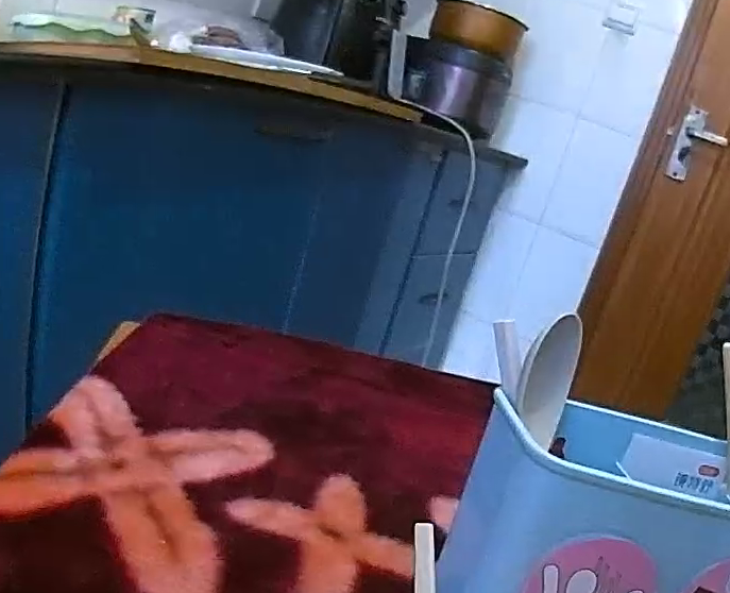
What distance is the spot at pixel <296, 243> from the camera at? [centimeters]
Roughly 100.4 centimeters from the viewpoint.
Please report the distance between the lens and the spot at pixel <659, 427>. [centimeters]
Roughly 25.5 centimeters.
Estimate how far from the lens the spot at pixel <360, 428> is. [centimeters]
Depth: 40.1 centimeters.
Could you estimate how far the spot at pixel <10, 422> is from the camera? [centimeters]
Approximately 64.4 centimeters.
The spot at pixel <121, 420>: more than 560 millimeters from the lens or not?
No
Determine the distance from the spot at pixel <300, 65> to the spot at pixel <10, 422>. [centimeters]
Estimated: 68.9 centimeters.
